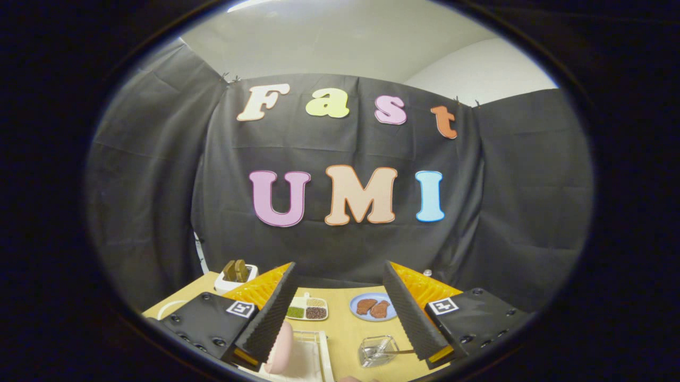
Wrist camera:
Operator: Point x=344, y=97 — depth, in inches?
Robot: 31.7 in
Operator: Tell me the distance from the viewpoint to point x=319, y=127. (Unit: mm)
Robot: 795 mm
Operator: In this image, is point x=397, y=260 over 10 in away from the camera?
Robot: Yes
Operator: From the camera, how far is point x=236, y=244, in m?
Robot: 0.755 m
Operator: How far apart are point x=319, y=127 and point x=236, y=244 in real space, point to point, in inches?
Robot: 31.9 in
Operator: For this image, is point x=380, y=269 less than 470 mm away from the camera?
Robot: No
